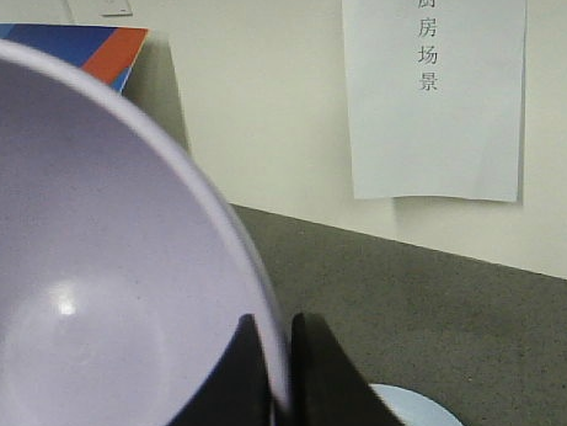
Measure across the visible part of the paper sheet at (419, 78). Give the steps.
Physical size ≈ 20.8 cm
Edges: (347, 78), (522, 78)
Apparent size = 522 − 347 = 175 px
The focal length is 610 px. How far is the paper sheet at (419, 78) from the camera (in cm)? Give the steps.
Depth = focal length × physical size / apparent size = 610 × 20.8 / 175 = 72.5 cm
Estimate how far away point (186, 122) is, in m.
1.118
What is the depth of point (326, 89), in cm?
89.1
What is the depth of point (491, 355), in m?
0.702
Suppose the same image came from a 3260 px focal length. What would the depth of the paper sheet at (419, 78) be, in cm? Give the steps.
Depth = focal length × physical size / apparent size = 3260 × 20.8 / 175 = 387.5 cm
